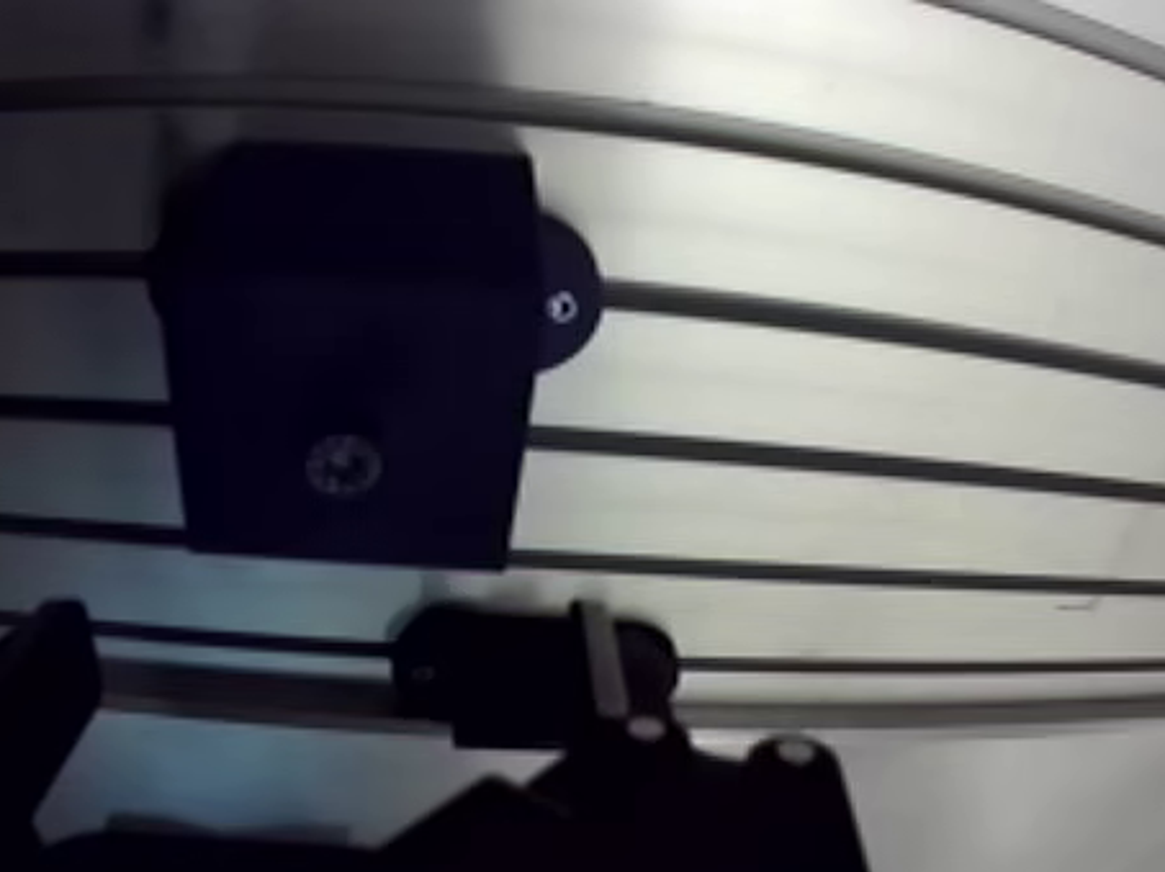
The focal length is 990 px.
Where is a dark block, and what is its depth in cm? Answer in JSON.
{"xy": [345, 261], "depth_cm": 18.4}
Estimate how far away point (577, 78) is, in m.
0.218
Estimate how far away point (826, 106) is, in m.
0.222
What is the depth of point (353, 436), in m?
0.193
